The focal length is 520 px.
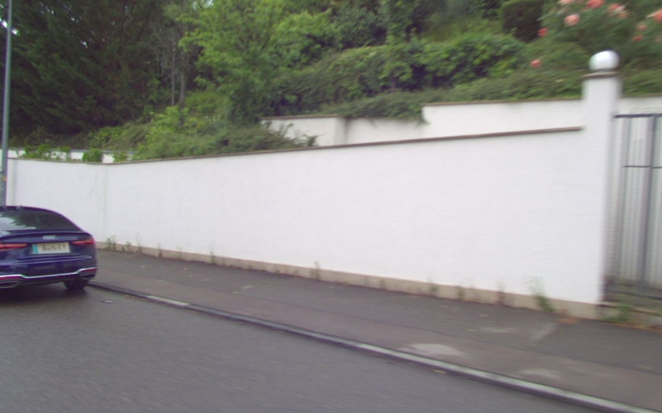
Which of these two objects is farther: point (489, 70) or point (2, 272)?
point (489, 70)

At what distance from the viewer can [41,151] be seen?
19068 millimetres

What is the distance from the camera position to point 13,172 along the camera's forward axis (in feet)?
61.5

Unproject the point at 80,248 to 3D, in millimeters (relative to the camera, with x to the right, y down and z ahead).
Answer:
(-3837, 616, 8028)

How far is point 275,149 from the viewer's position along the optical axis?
32.4ft

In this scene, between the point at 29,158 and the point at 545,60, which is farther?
the point at 29,158

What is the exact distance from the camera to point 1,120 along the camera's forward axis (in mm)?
22562

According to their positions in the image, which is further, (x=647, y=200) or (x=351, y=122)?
(x=351, y=122)

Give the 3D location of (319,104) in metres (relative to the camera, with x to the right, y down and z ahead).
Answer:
(-0.27, -2.34, 12.23)

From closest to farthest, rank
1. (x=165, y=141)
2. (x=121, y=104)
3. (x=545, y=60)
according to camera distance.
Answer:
1. (x=545, y=60)
2. (x=165, y=141)
3. (x=121, y=104)

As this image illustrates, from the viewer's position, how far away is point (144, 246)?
12795 millimetres

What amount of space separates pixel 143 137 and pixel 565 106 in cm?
1269

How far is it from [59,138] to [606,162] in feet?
70.8

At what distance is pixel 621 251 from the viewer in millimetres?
6297

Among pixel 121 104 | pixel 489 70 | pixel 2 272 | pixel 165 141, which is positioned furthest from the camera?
pixel 121 104

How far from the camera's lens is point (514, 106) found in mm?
8653

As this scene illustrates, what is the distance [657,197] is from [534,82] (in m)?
3.14

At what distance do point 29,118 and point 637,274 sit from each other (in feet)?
79.5

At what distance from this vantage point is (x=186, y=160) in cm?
1171

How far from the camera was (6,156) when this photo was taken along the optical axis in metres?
18.5

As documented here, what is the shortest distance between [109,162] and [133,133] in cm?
128

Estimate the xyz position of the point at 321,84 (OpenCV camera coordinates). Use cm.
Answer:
(-21, -279, 1215)

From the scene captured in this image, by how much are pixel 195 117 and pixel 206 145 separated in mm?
2911
